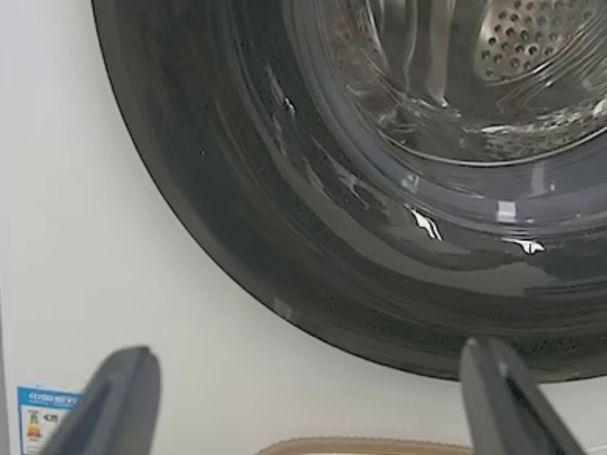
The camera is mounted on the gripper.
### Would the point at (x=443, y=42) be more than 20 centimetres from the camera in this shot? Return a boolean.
true

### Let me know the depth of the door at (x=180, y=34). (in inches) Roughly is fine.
15 inches

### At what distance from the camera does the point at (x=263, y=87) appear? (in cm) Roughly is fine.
40 centimetres

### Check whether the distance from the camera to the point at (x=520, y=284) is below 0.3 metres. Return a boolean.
false

